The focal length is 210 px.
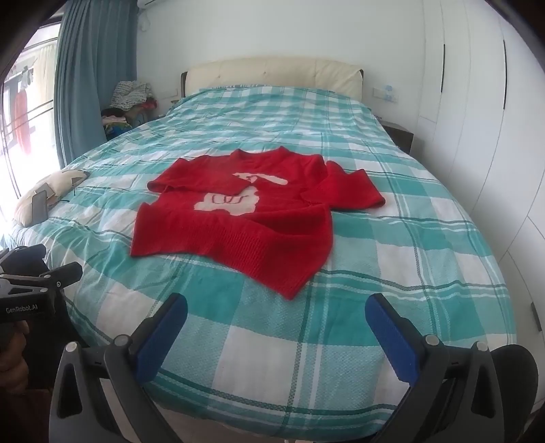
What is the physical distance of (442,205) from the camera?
354mm

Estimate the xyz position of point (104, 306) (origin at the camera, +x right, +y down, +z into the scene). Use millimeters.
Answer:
(-217, 92, 188)

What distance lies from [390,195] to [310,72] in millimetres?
1538

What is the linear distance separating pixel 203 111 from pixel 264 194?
4.414ft

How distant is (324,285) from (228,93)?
5.632 feet

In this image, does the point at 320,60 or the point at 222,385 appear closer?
the point at 222,385

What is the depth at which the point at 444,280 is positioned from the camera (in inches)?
9.07

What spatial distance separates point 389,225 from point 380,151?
1.367 ft

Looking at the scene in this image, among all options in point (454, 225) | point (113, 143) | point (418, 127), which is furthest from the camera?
point (418, 127)

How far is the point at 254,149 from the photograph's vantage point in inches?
23.08

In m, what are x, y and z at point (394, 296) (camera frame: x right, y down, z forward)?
(0.149, 0.079, 0.224)

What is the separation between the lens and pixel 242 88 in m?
1.378

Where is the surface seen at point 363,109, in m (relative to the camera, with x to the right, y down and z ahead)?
(0.637, -0.899, 1.233)

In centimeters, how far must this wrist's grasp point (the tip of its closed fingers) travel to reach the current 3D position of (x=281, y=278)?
10.5

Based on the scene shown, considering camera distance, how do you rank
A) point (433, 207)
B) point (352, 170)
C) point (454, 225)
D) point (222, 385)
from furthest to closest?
point (352, 170), point (433, 207), point (454, 225), point (222, 385)

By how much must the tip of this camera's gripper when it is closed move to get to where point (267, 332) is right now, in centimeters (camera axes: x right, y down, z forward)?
(-0.9, 6.4, 6.8)

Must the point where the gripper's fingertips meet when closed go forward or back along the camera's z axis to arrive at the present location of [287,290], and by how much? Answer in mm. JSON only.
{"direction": "forward", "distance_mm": 94}

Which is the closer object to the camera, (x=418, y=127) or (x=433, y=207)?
(x=433, y=207)

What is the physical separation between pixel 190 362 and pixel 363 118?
1468mm

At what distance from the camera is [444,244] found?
0.282 m

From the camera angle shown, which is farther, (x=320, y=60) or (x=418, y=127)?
(x=418, y=127)

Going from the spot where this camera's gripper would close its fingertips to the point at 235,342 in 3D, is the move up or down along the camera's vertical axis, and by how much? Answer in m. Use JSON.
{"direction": "down", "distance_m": 0.072}

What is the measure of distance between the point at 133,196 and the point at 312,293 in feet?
1.487

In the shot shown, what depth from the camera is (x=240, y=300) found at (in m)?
0.223

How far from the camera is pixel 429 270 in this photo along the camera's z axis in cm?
24.8

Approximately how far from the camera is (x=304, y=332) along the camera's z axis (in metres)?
0.198

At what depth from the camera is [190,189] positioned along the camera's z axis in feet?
1.348
